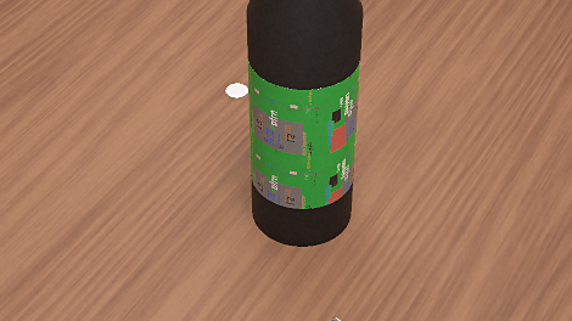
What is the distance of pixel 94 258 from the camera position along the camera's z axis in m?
0.785

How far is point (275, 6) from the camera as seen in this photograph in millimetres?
665

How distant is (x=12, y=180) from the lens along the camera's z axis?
0.845 m

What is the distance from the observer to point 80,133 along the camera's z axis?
2.908 feet

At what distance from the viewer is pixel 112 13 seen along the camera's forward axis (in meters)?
1.012

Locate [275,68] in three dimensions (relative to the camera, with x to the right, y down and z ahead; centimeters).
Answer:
(-0.7, -5.9, 68.6)

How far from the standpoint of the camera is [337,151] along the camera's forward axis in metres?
0.740

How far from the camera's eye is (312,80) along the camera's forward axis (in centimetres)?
68.7

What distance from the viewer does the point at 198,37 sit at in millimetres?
984

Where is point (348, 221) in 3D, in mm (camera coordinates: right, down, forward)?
(47, 46, 811)

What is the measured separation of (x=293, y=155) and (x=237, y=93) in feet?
0.666

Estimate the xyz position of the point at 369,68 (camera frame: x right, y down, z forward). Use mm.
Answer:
(74, -81, 950)

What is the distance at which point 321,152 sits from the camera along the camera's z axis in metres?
0.733

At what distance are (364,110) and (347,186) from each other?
0.481 feet
